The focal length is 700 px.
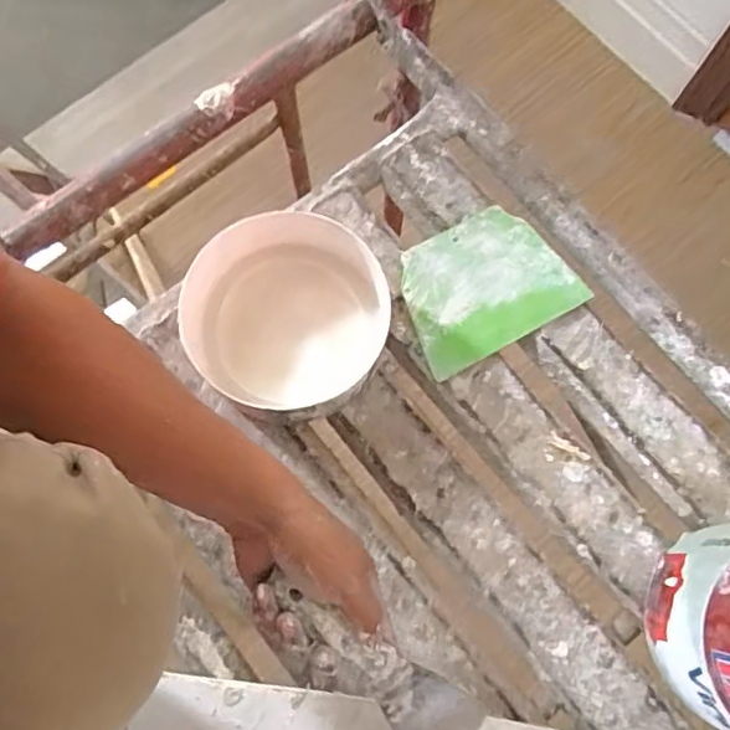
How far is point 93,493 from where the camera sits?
0.944 ft

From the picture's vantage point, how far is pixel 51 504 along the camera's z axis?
0.268 m

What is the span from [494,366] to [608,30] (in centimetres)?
224.3

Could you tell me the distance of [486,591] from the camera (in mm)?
607

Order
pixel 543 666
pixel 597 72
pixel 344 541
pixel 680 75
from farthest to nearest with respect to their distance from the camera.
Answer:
pixel 597 72 > pixel 680 75 > pixel 543 666 > pixel 344 541

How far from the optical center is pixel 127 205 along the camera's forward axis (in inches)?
29.26

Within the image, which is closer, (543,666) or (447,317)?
(543,666)

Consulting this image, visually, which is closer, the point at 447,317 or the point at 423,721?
the point at 423,721

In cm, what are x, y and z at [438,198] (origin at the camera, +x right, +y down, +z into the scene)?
(7.2, -16.4, 68.3)

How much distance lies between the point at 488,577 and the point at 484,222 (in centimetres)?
33.0

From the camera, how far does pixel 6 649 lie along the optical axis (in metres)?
0.229

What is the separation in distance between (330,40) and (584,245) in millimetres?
336

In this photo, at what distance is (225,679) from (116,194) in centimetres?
46.5

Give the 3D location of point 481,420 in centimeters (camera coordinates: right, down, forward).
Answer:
(10.6, 5.0, 63.4)

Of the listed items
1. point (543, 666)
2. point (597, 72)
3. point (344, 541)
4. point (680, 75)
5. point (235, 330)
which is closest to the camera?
point (344, 541)

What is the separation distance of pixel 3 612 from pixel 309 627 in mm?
269

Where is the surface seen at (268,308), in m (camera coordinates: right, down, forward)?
(-0.090, -0.053, 0.652)

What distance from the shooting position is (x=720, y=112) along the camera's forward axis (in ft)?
7.558

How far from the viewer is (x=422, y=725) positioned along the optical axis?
1.645 ft

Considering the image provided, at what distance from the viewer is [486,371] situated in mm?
647

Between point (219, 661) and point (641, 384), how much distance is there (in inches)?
17.53

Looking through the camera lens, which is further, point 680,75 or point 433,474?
point 680,75

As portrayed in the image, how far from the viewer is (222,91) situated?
70.6cm
